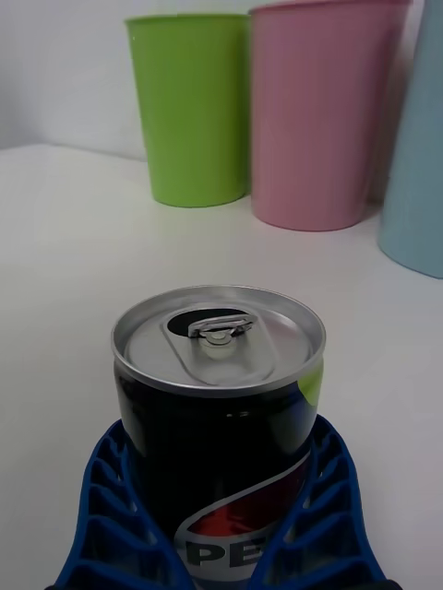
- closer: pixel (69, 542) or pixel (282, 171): pixel (69, 542)
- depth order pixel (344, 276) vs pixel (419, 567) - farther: pixel (344, 276)
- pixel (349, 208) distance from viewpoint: 16.8 in
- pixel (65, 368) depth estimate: 10.0 in
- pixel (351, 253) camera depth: 15.2 in
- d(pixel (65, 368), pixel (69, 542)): 4.7 in
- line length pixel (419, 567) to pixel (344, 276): 9.5 in
